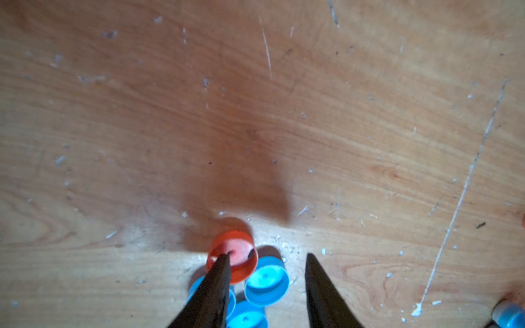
(1) Is the gap between the fingertips and the orange cap near <234, 243> smaller than 0.037 m?
Solution: yes
(2) Tell me how the hand must move, in its own frame, to be at the blue cap near <268, 281>.
Solution: 0.002 m to the right, then 0.023 m down, then 0.005 m forward
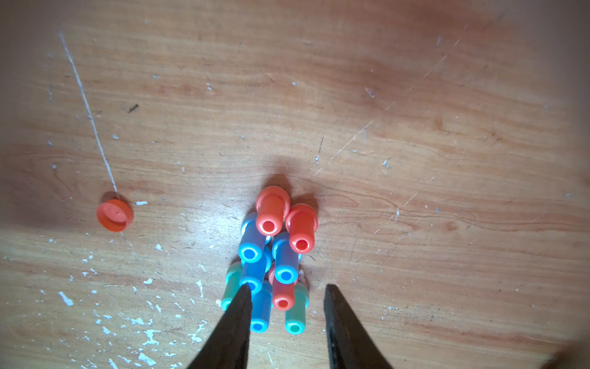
(3) Is the gap between the fingertips and the orange cap near <113, 212> smaller than 0.3 m?
Solution: yes
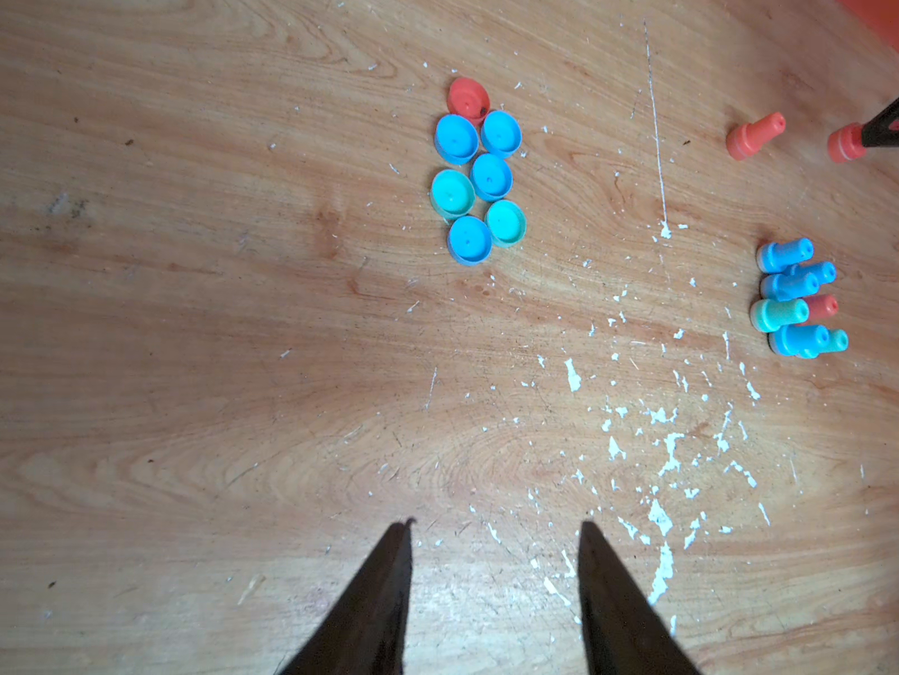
(4) Is the gap between the fingertips and the blue cap near <467, 237> smaller than 0.4 m?
Solution: yes
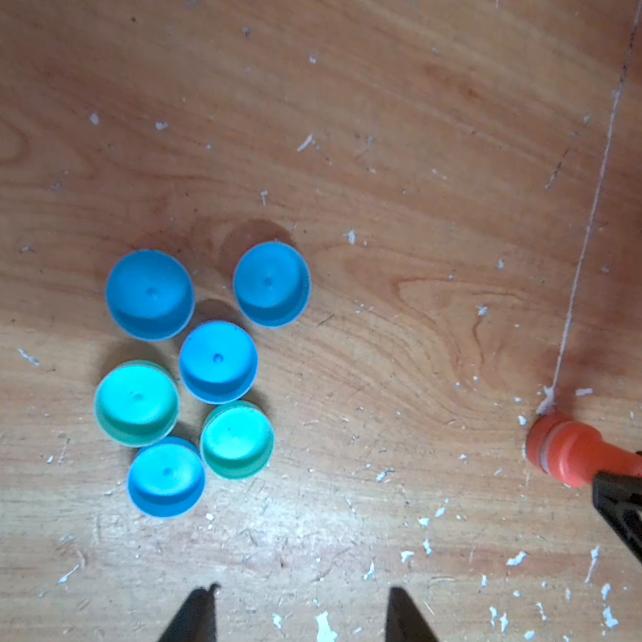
(5) Is the gap between the fingertips and the blue cap near <151, 291> smaller than 0.14 m?
Solution: yes
